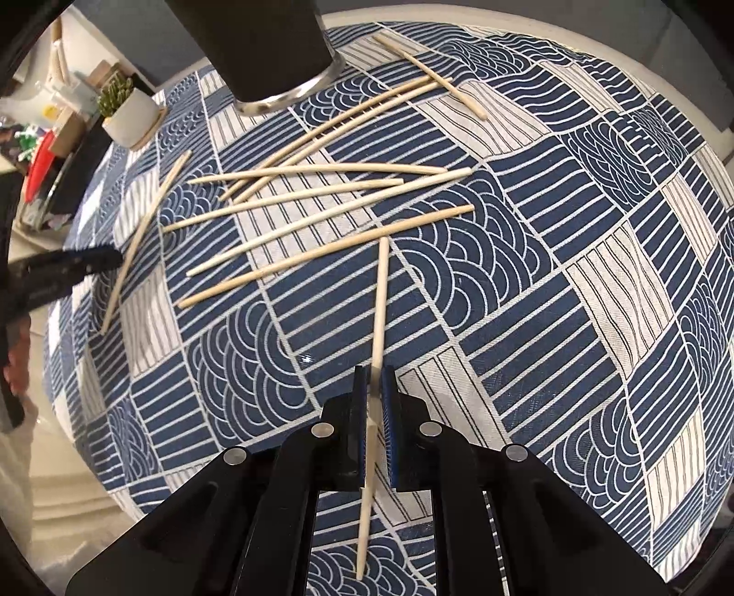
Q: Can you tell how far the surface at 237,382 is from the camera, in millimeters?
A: around 145mm
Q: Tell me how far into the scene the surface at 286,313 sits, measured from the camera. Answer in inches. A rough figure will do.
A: around 6in
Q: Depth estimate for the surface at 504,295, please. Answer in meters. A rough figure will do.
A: around 0.13m
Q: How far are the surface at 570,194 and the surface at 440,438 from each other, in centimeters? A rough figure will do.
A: around 16cm
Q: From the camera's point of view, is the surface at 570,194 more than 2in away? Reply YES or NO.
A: YES
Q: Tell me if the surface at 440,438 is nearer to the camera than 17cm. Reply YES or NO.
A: YES
